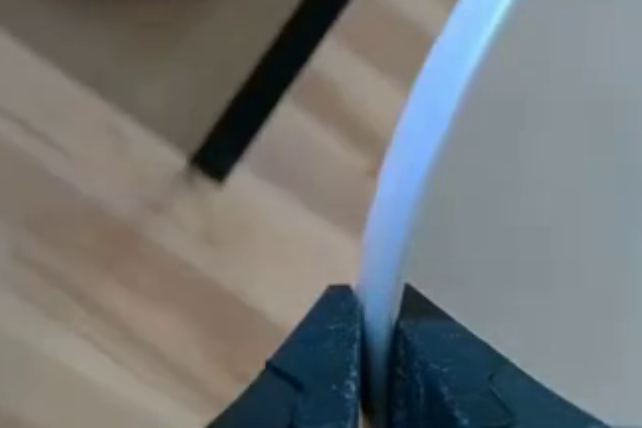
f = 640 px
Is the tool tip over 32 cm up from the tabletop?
no
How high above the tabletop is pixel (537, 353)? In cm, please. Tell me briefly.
Its height is 22.8 cm.
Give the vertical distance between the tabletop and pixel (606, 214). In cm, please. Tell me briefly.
Its height is 22.9 cm.
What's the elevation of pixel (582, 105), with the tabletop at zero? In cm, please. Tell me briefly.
Its height is 23.8 cm.
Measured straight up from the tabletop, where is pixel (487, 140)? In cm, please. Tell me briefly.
It's 24.2 cm up.
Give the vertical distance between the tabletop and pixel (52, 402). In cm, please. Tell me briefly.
Its height is 0.0 cm.
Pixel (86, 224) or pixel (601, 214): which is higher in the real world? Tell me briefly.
Pixel (601, 214) is higher.
